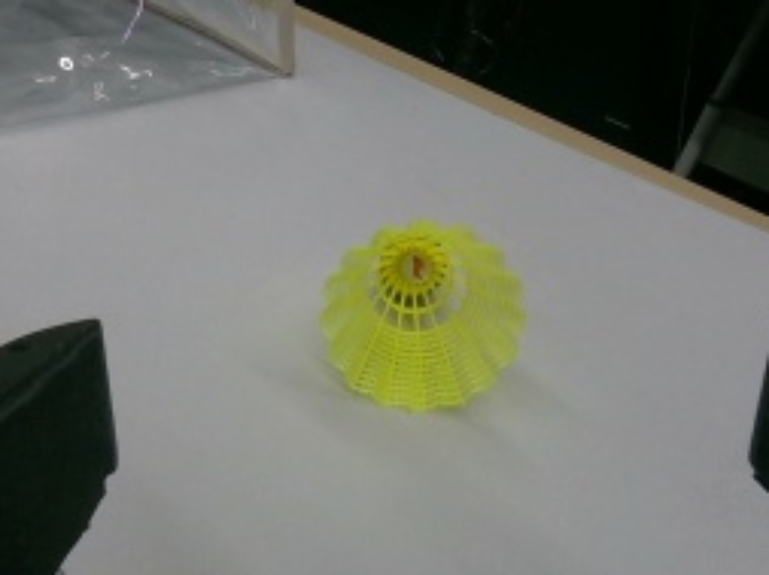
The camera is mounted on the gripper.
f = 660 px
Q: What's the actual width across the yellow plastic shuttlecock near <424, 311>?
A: 63 millimeters
